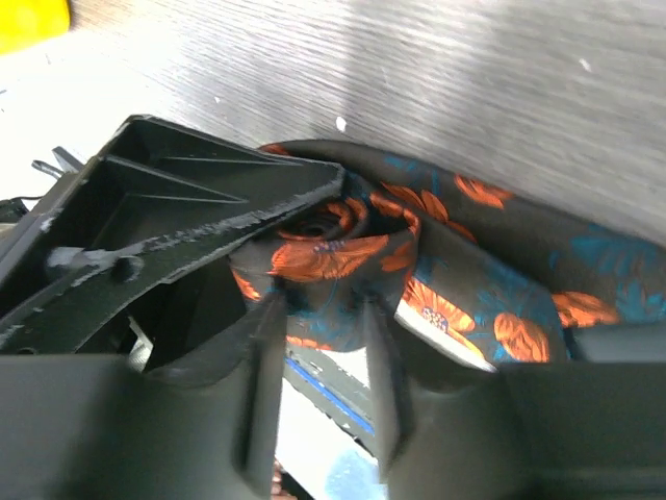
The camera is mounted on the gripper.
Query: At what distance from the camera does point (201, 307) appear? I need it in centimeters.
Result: Point (201, 307) sits about 17.9 cm away.
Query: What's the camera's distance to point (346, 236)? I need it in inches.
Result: The depth is 5.5 in.
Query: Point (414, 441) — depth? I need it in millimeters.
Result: It's roughly 70 mm from the lens.
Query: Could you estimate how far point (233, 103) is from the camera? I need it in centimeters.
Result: Looks like 18.9 cm.
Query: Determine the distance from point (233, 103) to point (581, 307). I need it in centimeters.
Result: Looks like 16.3 cm.
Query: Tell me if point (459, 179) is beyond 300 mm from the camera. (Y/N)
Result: N
